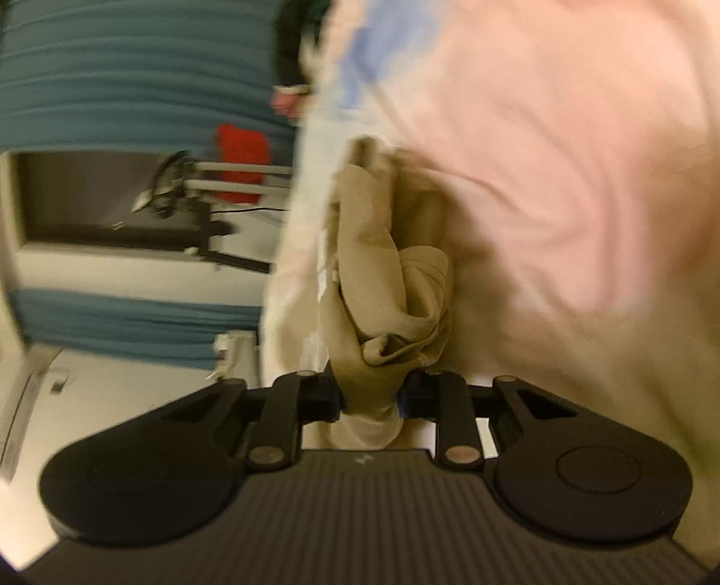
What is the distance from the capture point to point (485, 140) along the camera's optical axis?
0.522 feet

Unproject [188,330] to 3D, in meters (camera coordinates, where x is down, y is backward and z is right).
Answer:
(0.309, -1.887, -1.128)

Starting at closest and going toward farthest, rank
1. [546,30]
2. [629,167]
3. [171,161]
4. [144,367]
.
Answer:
[629,167] < [546,30] < [171,161] < [144,367]

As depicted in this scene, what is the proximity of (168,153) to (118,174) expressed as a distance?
525 mm

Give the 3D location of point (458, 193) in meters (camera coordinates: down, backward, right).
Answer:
(-0.049, -0.179, 0.052)

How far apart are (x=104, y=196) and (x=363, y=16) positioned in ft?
6.345

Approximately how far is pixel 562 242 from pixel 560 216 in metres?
0.010

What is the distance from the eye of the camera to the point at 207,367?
2065 millimetres

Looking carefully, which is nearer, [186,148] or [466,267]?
[466,267]

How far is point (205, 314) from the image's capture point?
73.75 inches

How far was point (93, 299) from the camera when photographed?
1612 millimetres

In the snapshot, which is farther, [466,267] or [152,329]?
[152,329]

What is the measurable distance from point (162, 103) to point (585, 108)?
166.6 cm

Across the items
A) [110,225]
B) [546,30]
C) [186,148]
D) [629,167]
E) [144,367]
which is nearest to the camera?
[629,167]

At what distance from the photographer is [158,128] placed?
1220 mm

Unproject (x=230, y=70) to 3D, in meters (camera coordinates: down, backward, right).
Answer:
(-0.960, -1.210, -0.622)

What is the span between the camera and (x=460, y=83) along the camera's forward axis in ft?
0.575

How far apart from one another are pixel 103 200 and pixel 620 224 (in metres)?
2.212

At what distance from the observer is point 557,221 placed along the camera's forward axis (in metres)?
0.117

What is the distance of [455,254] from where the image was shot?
176mm

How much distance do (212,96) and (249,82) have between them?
0.609ft

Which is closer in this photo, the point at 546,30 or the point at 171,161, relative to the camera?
the point at 546,30

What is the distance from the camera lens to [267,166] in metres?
1.209
